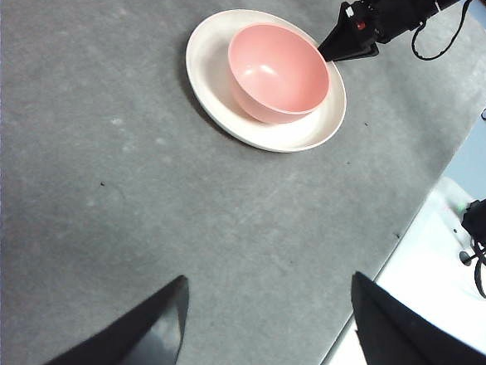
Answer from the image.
[request] How far should I advance the hand so its fingertips are level with the salmon-pink bowl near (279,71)?
A. 399 millimetres
B. 742 millimetres
C. 1379 millimetres
[reply] A.
[request] Does the ray from the fingers go within 20 millimetres of the salmon-pink bowl?
A. Yes
B. No
[reply] B.
[request] Forward distance along the gripper's pointing direction, fingertips to the white plate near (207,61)?
A. 666 millimetres
B. 1233 millimetres
C. 360 millimetres
[reply] C.
